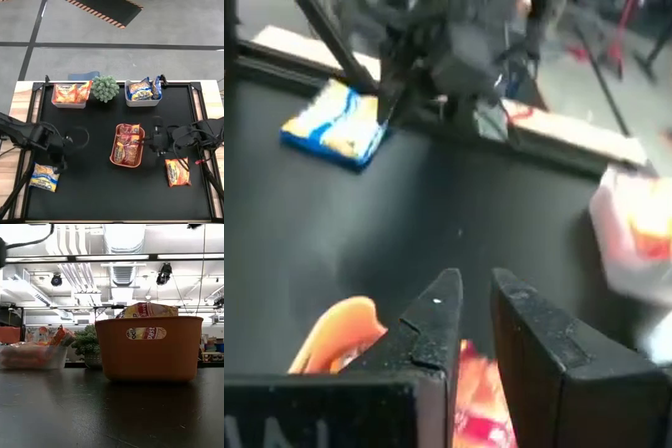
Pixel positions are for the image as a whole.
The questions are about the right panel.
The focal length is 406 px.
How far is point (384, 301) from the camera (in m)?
0.393
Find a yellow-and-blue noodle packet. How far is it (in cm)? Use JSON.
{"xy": [337, 125], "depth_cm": 52.2}
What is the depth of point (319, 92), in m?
0.595
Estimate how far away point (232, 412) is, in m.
0.034
